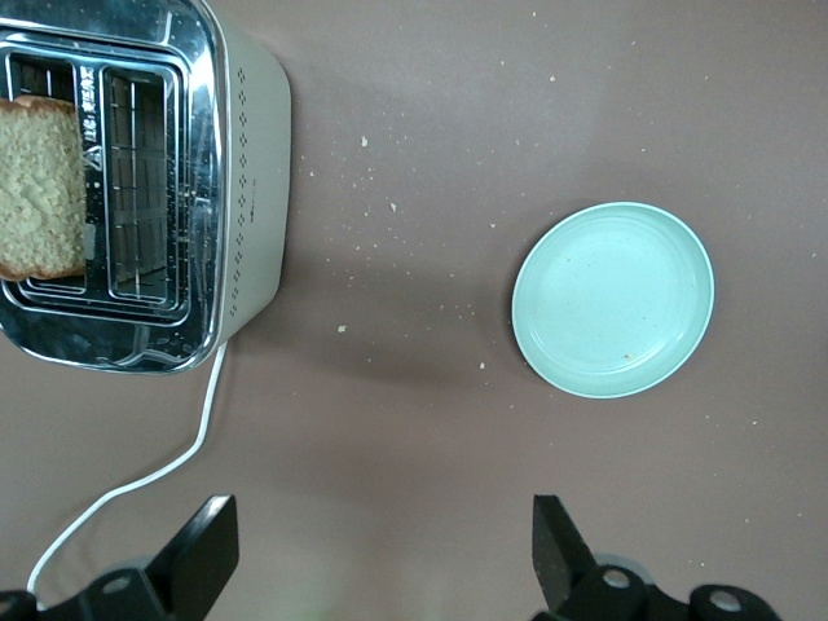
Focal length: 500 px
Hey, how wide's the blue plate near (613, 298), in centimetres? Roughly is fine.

Maybe 20 cm.

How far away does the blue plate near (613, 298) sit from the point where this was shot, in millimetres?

Close to 505 mm.

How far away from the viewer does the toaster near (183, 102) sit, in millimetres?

288 mm from the camera.

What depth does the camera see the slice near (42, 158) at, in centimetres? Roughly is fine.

Roughly 29 cm.

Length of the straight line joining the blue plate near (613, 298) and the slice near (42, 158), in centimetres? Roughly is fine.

It's about 48 cm.

